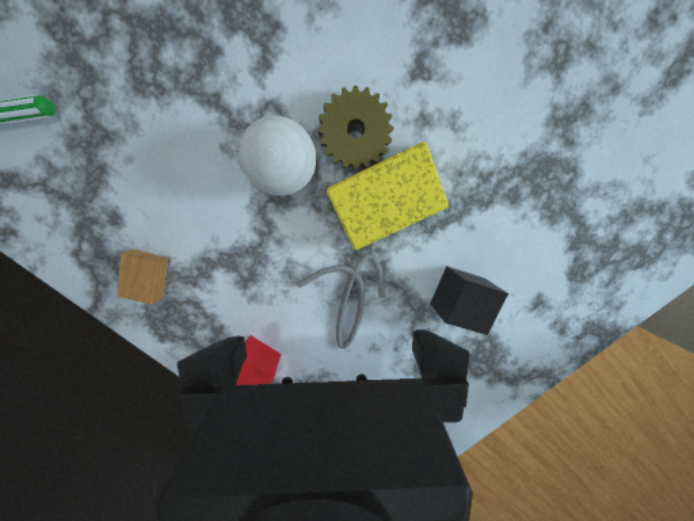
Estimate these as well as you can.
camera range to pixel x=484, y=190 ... 256 millimetres.
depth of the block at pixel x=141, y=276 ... 247 millimetres.
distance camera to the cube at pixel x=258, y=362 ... 260 millimetres.
